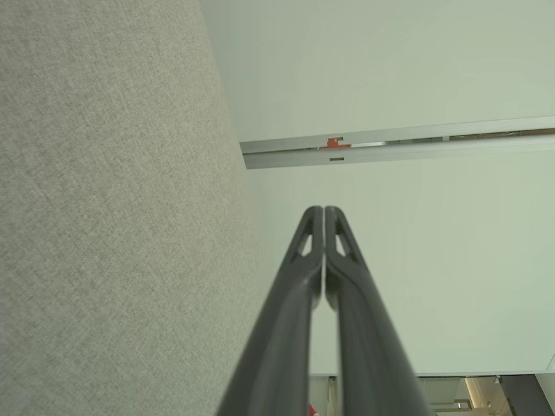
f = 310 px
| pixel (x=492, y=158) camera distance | 670 millimetres. |
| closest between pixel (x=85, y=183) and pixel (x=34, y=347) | Pixel (x=34, y=347). |
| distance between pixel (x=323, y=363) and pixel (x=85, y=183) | 1178 millimetres. |
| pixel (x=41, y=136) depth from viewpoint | 162 millimetres. |
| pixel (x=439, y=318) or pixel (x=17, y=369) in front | Pixel (x=17, y=369). |
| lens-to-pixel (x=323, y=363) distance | 1162 millimetres. |
